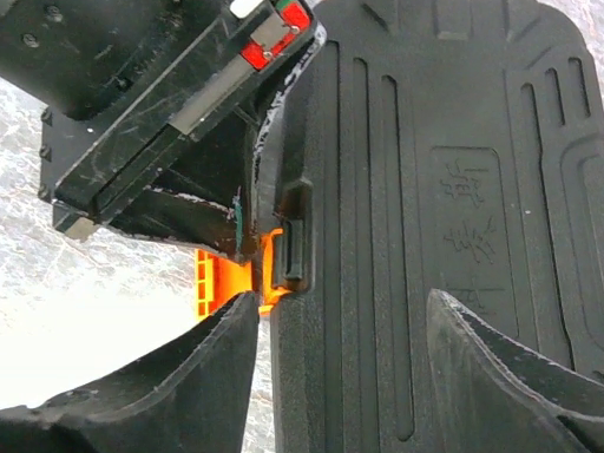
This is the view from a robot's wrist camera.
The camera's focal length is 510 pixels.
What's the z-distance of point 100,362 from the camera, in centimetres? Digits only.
23.6
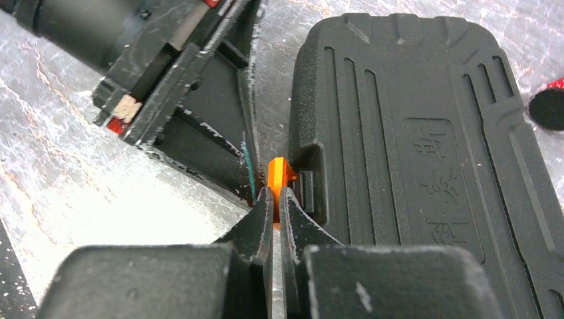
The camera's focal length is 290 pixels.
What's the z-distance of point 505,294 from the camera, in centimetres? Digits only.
13.1
